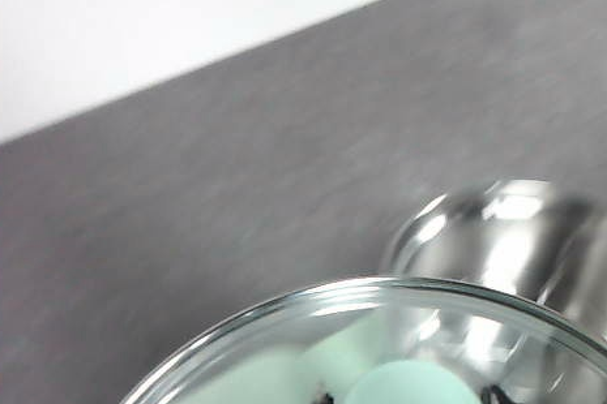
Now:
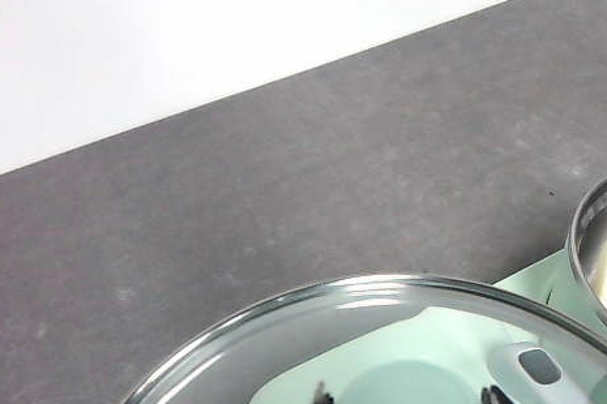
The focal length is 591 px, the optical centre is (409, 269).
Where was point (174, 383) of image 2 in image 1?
moved
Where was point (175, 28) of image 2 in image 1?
out of view
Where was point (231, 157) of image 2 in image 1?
[20, 203]
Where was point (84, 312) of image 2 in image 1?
out of view
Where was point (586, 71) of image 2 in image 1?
[423, 84]
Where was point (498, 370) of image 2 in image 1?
out of view
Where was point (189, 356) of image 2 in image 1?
moved
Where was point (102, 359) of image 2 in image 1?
out of view
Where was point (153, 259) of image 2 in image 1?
out of view
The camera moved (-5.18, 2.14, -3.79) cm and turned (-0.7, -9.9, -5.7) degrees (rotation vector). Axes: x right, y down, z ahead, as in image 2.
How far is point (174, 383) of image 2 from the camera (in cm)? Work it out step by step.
In image 1: it moved, so can't triangulate
Estimated depth: about 15.8 cm
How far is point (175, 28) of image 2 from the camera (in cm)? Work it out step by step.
In image 1: out of view, so can't triangulate
Estimated depth: about 53.8 cm
